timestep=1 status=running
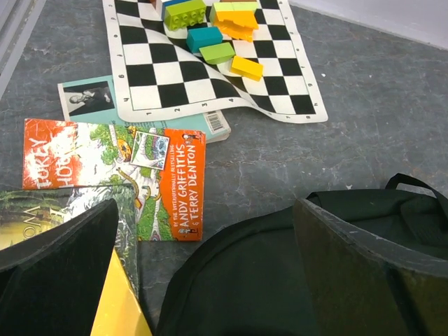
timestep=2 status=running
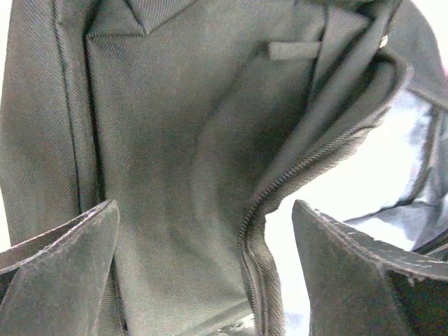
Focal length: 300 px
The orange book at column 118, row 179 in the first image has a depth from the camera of 33.3cm.
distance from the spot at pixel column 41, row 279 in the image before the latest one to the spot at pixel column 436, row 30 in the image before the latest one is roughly 80.0cm
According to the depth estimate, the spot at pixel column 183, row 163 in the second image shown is 18.6cm from the camera.
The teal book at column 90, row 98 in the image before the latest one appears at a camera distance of 37.8cm.
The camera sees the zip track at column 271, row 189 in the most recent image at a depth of 13.8cm.
